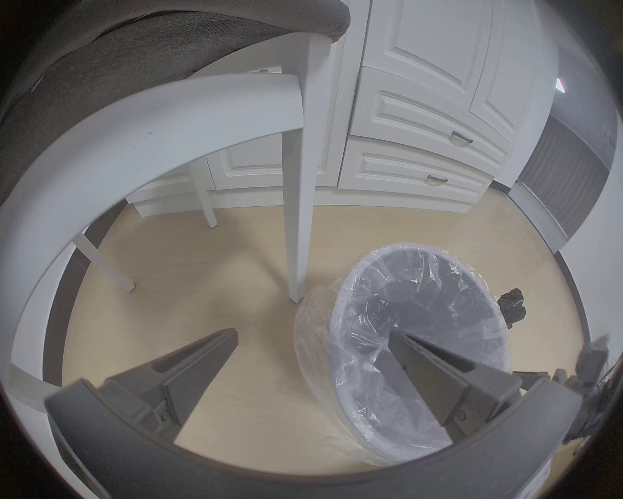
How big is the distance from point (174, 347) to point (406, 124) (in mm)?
820

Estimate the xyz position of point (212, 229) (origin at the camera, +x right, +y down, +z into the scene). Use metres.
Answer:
(-0.321, -0.068, 0.500)

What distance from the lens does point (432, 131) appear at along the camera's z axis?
374 mm

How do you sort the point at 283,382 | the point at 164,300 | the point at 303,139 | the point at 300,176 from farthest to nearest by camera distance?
the point at 164,300 → the point at 283,382 → the point at 300,176 → the point at 303,139

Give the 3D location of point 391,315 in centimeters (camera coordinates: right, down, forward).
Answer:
(12.6, 10.2, 23.9)

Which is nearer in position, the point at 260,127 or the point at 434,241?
the point at 260,127

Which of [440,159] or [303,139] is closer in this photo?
[303,139]

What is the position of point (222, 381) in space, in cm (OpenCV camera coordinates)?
(-17.6, 26.0, 25.8)

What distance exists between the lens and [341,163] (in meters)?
0.481

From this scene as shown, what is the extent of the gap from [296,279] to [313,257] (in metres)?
0.186

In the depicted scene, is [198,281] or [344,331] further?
[198,281]

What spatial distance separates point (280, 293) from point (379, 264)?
10.84 inches

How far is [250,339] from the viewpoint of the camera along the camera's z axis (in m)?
0.318

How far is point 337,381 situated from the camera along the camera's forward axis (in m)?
0.102

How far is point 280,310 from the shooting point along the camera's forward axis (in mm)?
366

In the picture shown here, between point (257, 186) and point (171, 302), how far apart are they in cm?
42.0

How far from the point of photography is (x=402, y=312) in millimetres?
235

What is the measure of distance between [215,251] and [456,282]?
54.5cm

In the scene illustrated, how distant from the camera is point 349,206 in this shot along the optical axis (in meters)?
0.628

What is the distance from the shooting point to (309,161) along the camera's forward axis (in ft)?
0.447

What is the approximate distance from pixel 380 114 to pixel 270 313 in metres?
0.571

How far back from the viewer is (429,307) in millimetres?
212

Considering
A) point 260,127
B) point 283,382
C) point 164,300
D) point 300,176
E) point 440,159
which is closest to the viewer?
point 260,127
